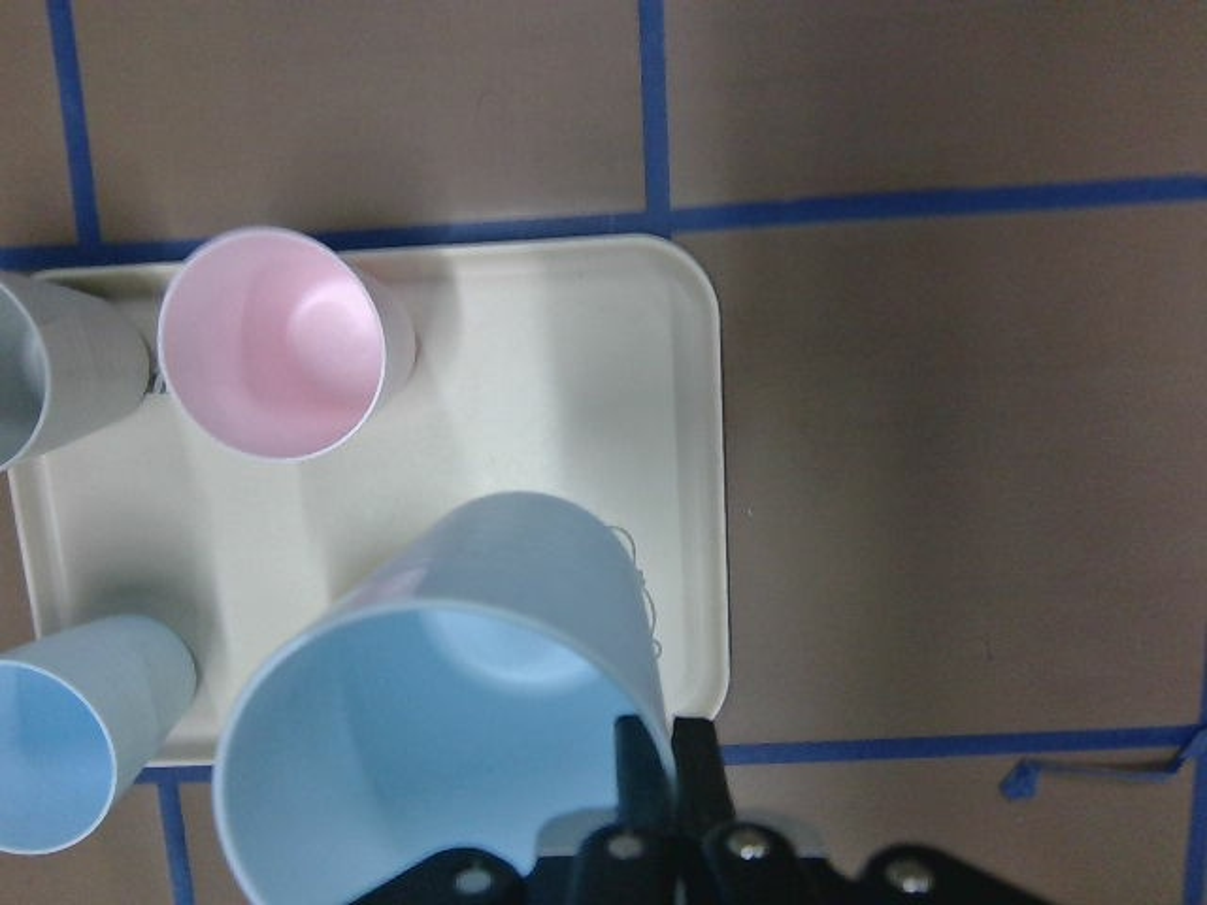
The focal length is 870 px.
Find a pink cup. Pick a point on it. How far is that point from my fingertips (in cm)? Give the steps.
Where the fingertips would meet: at (676, 769), depth ≈ 16.0 cm
Pink cup: at (283, 344), depth ≈ 36.6 cm
Forward = object depth - fingertip depth = 36.6 - 16.0 = 20.6 cm
Right of the fingertips ≈ -14.8 cm
Down from the fingertips ≈ -10.4 cm
Distance = √(forward² + right² + down²) = √(20.6² + (-14.8)² + (-10.4)²) = 27.4 cm
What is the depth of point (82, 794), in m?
0.347
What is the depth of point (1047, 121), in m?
0.371
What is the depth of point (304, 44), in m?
0.373
